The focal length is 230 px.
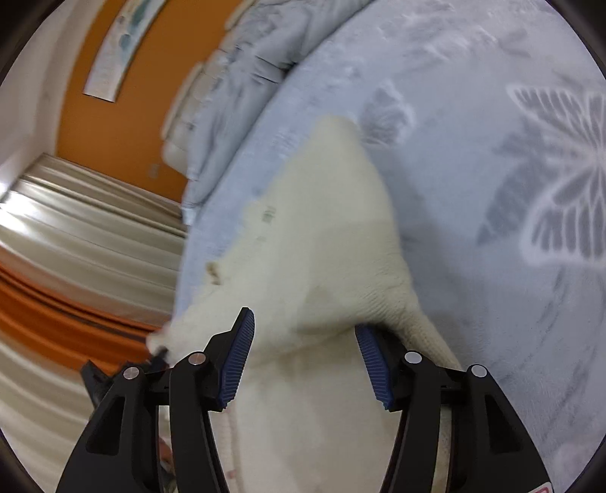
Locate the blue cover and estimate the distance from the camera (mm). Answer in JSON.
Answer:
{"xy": [474, 114], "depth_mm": 102}

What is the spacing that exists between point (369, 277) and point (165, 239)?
1.94 m

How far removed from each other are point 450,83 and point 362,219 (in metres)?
0.15

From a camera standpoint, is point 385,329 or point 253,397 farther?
point 253,397

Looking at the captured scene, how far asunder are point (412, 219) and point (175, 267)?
178.9 cm

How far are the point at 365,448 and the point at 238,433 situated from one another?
0.17 m

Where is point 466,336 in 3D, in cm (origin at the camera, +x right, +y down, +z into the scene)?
(7.5, 3.7, 8.4)

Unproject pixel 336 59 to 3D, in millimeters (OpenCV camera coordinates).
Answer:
(64, -374, 330)

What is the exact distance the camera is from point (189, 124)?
4.152ft

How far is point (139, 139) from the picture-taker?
1.46 meters

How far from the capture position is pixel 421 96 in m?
0.14

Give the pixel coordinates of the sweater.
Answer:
[326, 235]

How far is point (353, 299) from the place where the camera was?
4.06 inches

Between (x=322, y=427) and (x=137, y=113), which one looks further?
(x=137, y=113)

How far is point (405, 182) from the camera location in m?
0.14

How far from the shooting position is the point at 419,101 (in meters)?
0.14

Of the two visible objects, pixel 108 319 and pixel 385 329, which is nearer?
pixel 385 329

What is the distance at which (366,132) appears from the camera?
192mm

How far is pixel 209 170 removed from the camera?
76.5 centimetres
